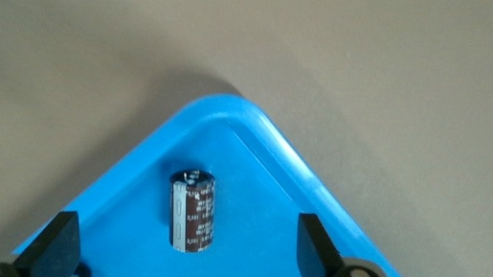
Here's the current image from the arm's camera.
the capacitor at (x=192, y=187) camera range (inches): 9.3
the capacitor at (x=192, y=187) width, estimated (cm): 2.8
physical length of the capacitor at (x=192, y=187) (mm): 53
